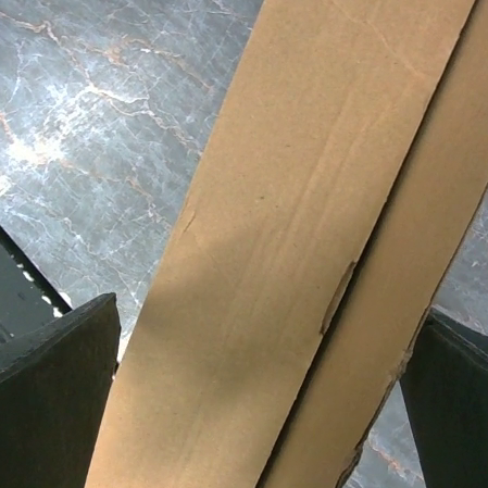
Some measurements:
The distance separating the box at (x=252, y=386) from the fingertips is 1.1 inches.
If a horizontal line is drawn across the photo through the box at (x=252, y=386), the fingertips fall above it.
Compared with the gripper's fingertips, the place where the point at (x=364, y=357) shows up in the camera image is lower.
